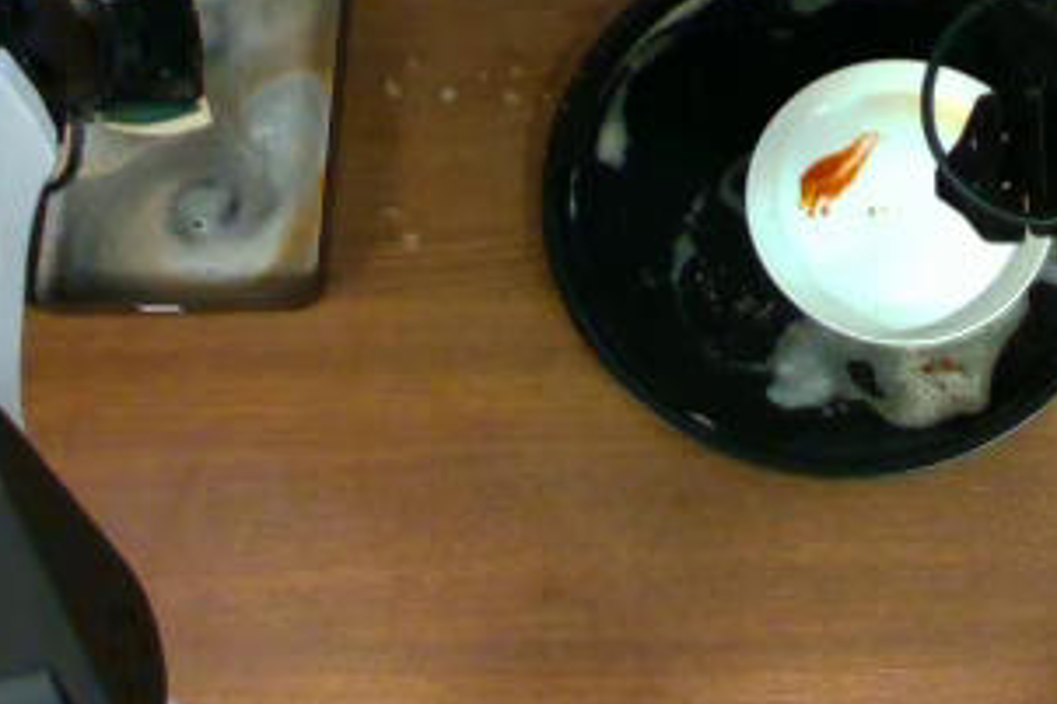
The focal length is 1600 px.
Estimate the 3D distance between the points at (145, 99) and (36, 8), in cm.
17.5
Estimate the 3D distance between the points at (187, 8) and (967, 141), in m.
0.379
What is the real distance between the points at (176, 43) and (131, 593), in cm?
33.9
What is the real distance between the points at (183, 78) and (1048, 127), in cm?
41.4
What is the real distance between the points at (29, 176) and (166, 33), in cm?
20.8
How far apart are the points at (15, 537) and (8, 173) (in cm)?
16.5
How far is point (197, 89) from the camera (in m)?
0.775
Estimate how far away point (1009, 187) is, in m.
0.691
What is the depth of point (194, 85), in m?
0.774
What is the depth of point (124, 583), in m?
0.506
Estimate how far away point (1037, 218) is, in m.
0.681
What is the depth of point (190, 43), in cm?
77.2
